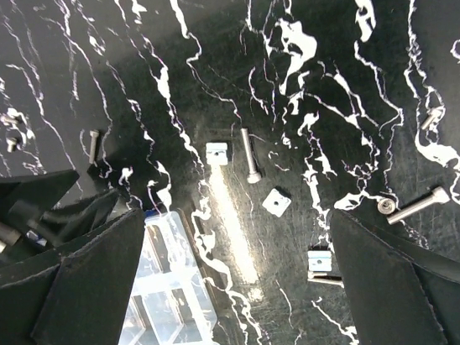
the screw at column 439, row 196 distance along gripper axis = 0.069 m
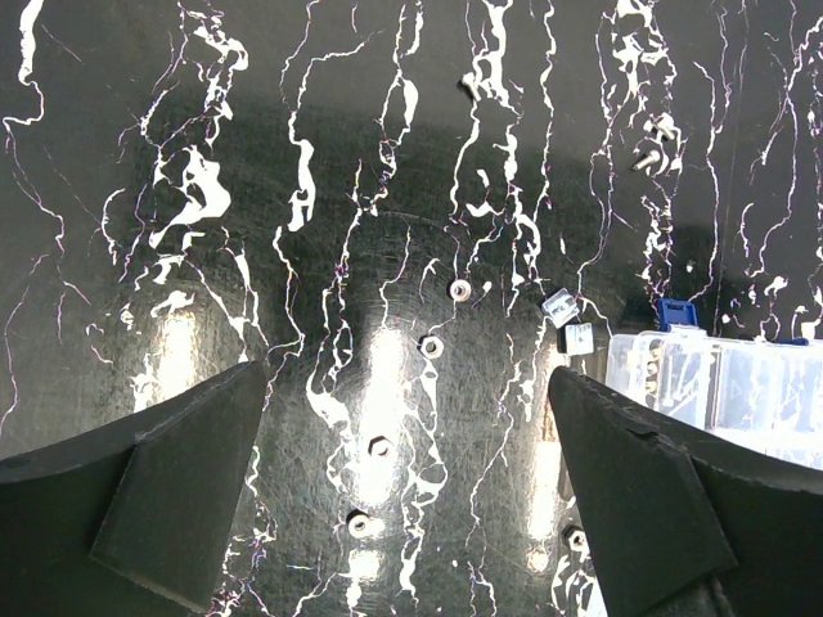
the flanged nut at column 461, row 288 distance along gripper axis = 0.131 m
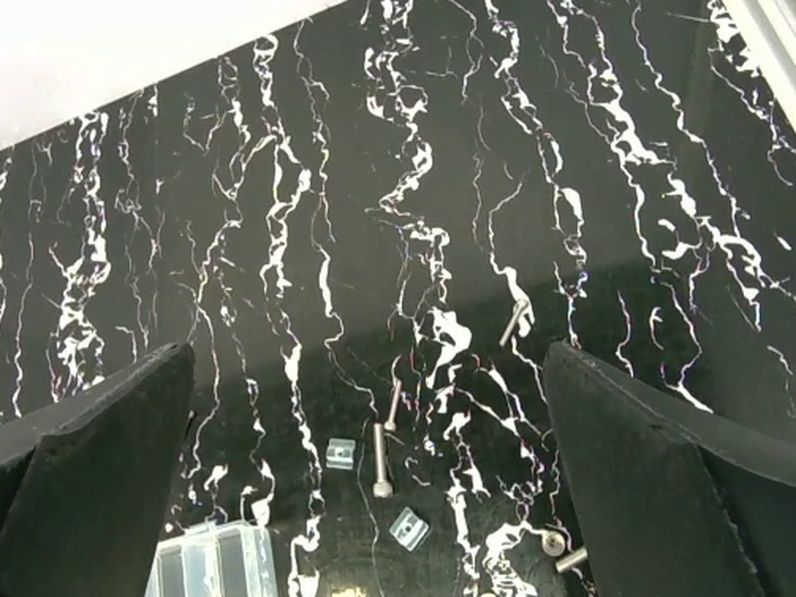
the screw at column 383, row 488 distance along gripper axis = 0.078 m
